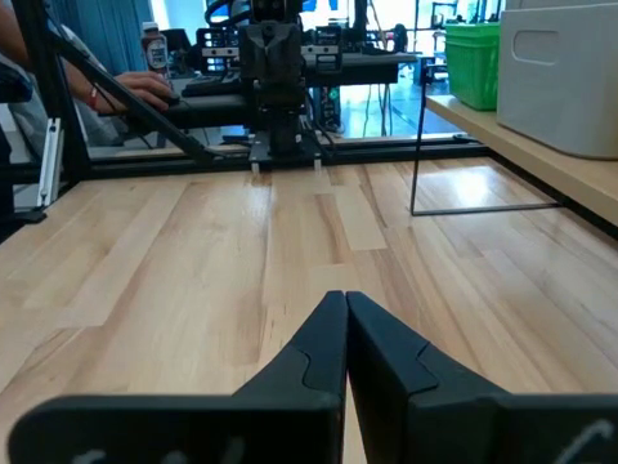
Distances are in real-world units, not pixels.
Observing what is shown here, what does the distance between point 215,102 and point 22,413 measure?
873 mm

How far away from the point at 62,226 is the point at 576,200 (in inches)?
23.00

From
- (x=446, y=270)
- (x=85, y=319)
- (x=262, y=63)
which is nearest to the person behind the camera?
(x=85, y=319)

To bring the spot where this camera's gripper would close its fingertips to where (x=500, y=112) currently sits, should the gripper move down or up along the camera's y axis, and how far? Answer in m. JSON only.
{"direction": "up", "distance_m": 0.113}

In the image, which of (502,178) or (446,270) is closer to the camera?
(446,270)

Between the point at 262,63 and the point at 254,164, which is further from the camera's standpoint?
the point at 254,164

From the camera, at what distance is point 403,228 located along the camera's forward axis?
510 mm

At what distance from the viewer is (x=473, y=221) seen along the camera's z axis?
0.526 m

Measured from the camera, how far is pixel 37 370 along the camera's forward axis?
31.6 centimetres

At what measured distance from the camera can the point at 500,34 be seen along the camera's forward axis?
1.021 feet

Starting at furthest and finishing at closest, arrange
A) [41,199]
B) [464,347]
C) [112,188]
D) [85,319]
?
[112,188] → [41,199] → [85,319] → [464,347]

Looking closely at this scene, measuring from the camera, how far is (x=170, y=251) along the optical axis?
48.4 centimetres

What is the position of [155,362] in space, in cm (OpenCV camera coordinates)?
(-11.9, 10.1, 32.1)

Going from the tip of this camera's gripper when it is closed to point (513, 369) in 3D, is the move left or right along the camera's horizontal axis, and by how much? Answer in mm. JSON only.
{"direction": "right", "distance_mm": 138}

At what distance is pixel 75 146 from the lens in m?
0.704

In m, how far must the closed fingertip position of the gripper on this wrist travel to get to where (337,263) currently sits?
0.337

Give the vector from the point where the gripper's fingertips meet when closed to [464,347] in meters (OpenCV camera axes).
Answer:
(0.110, 0.070, 0.213)

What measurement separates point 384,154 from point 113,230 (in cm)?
46.2

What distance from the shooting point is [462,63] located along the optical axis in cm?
40.3

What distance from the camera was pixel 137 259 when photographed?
471 mm

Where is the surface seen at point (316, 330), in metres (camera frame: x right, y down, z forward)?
(0.001, 0.019, 0.080)

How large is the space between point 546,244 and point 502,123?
0.669 feet

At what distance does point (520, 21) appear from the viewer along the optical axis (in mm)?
283

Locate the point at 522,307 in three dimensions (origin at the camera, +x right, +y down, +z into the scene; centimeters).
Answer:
(18.7, 6.6, 36.2)

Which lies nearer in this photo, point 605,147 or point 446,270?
point 605,147

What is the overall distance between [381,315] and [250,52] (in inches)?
20.11

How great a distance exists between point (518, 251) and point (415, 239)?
0.361 ft
